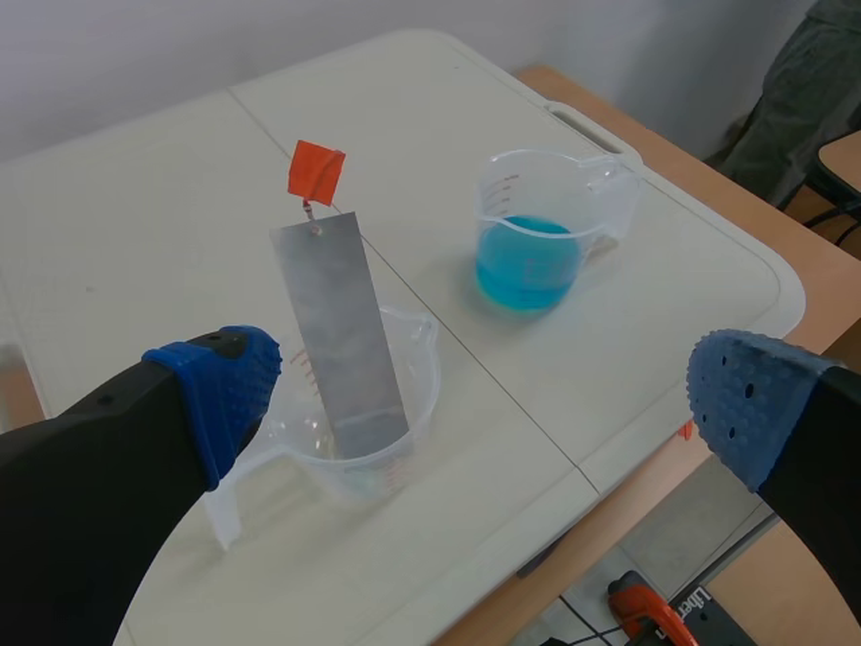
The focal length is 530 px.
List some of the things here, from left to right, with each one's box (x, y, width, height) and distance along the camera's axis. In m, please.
- clear plastic measuring cup: [203, 307, 238, 242], 0.315 m
- metal plate: [272, 213, 136, 246], 0.270 m
- orange tape: [288, 140, 58, 66], 0.230 m
- blue liquid: [476, 215, 105, 96], 0.355 m
- clear plastic measuring cup: [476, 149, 163, 162], 0.410 m

